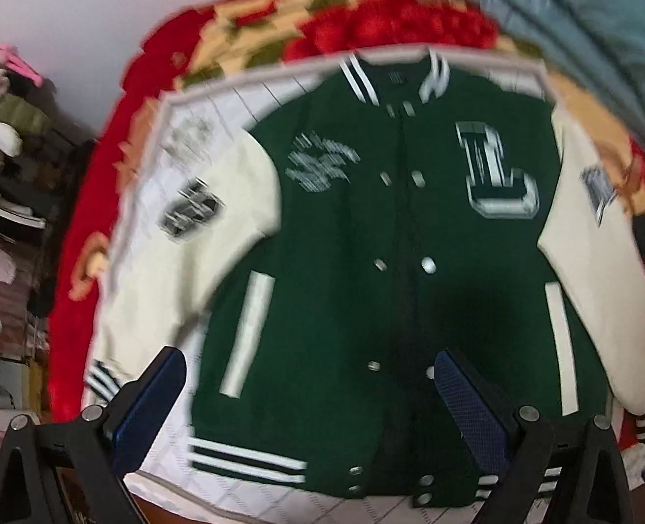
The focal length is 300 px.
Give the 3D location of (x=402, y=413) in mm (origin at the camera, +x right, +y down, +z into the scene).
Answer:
(86, 160, 282)

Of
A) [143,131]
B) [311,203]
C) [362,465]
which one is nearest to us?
[362,465]

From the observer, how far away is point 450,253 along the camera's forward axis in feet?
1.059

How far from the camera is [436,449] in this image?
0.257 m

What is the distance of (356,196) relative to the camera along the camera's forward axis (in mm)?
372

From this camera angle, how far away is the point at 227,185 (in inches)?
17.43

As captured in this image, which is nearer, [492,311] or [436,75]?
[492,311]

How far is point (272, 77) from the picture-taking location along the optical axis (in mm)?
506

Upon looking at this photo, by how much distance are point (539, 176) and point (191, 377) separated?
0.536m

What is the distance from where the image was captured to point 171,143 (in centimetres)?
52.5

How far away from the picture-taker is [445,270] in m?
0.320

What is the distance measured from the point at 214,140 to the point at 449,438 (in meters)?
0.576

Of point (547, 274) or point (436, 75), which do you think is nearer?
point (547, 274)

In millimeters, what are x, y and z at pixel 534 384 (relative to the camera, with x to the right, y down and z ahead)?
(235, 135, 250)

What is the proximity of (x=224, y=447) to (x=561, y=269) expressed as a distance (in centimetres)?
45.0

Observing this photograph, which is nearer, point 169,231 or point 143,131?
point 169,231

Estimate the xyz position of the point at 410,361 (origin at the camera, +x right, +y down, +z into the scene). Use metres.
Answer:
(0.095, 0.106, 0.299)

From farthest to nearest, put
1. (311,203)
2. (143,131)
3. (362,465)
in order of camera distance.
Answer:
(143,131), (311,203), (362,465)

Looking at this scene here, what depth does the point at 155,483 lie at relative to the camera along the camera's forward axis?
32.4cm

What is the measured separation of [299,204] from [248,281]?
12.0cm

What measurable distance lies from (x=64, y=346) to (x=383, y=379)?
2.007 feet

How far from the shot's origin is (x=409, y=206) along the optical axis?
1.158 ft

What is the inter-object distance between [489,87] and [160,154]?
0.622 m
